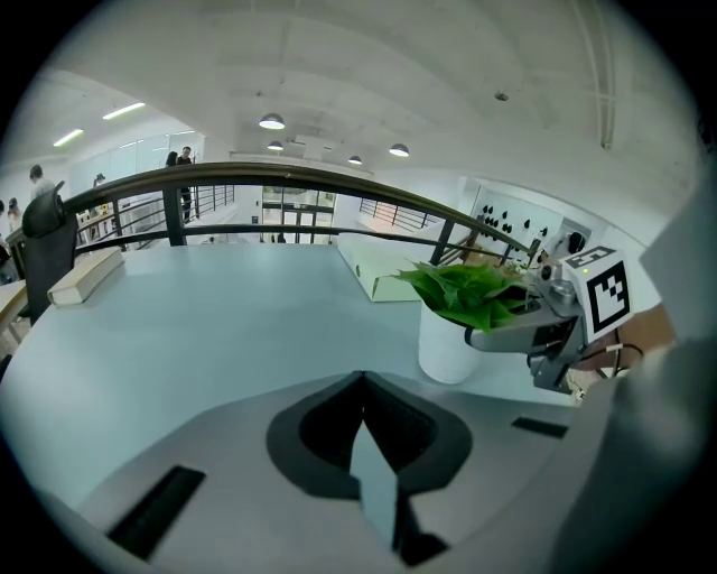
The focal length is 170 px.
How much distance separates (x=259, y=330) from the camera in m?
0.227

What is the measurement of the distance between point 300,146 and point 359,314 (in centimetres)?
704.3

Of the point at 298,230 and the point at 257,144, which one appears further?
the point at 257,144

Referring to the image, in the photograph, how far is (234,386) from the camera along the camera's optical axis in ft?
0.490

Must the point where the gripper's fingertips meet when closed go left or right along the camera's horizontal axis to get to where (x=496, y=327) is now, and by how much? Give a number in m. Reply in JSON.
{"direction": "right", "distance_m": 0.110}

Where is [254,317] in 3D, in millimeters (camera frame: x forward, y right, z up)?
(244, -166, -47)

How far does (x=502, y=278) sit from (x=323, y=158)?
23.538ft

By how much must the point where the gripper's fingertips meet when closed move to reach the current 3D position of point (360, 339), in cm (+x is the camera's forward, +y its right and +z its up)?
(14.7, -0.5, -2.5)

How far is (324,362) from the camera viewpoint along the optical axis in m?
0.208

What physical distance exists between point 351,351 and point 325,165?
7255 millimetres

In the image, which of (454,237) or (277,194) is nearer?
(454,237)

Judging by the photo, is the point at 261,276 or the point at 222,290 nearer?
the point at 222,290

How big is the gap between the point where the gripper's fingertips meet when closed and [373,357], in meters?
0.130

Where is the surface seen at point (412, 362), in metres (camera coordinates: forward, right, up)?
(0.233, 0.081, -0.110)

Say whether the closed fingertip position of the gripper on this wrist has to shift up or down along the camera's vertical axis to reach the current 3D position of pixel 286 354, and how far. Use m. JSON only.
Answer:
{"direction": "down", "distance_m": 0.033}

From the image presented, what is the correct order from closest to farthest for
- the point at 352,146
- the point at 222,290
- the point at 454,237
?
the point at 222,290 < the point at 454,237 < the point at 352,146

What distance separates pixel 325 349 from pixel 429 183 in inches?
229.25

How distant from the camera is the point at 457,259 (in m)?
3.604

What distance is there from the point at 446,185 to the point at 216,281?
5.508 meters

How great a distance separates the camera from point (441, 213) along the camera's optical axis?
0.870 m

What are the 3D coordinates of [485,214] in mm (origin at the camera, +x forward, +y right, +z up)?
(4372, 4047, 2364)

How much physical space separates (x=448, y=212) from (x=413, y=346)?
943 mm

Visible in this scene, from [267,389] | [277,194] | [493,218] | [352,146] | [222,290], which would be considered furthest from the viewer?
[277,194]

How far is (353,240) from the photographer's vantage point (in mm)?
517

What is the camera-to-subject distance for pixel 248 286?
30.7 cm

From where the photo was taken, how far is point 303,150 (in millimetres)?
4939

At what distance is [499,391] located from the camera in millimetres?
198
